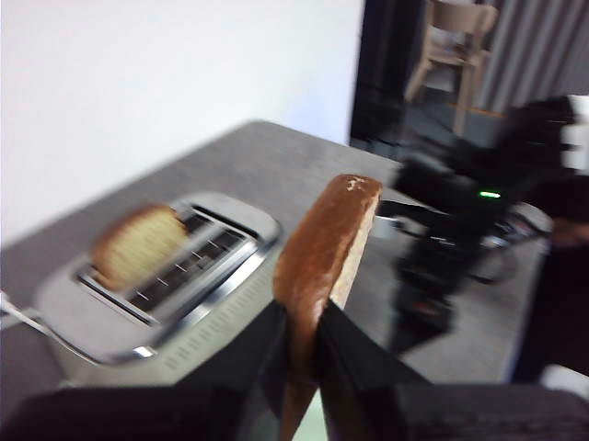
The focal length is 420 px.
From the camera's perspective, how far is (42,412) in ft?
0.174

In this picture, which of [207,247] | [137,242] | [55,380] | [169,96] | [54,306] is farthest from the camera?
[169,96]

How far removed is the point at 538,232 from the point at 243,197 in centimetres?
58.6

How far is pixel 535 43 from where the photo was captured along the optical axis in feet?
9.816

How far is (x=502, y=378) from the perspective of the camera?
1.828ft

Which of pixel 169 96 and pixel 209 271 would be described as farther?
pixel 169 96

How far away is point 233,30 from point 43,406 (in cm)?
108.3

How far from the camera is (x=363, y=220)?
128mm

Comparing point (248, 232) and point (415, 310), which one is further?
point (248, 232)

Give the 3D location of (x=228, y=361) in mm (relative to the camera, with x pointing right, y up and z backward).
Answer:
(-15, -29, -87)

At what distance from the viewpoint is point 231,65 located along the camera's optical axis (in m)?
1.053

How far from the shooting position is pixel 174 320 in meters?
0.384

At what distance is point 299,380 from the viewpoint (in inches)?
4.45

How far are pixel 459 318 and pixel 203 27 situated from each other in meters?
0.793

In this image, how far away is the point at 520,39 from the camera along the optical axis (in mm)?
3020

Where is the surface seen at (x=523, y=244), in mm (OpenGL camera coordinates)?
(413, -45, -782)

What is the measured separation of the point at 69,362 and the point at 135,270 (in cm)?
10.4

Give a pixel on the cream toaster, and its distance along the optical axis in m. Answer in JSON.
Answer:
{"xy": [189, 308], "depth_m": 0.396}
